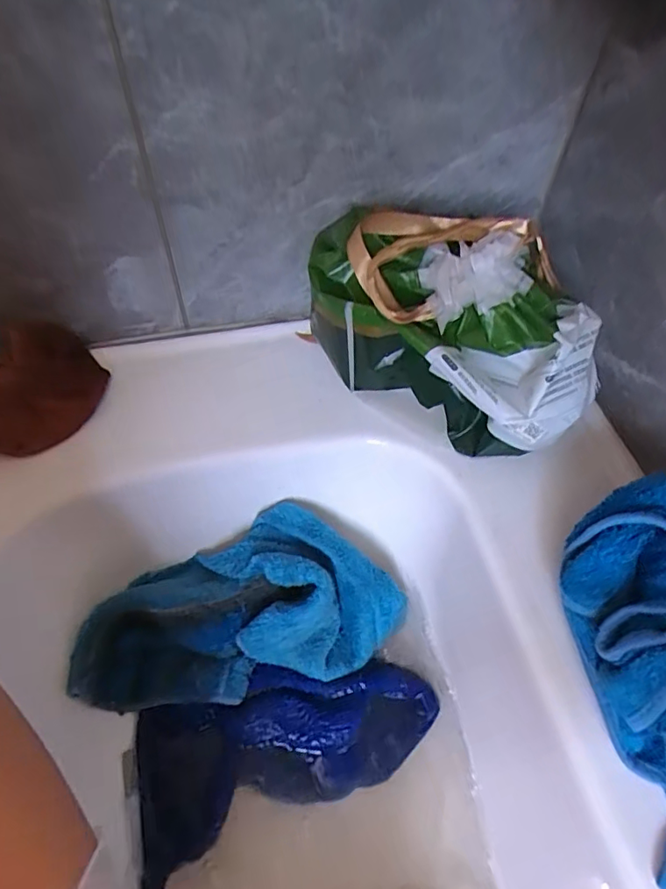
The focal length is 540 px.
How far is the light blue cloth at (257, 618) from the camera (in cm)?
37.5
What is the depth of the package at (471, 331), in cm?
35.6
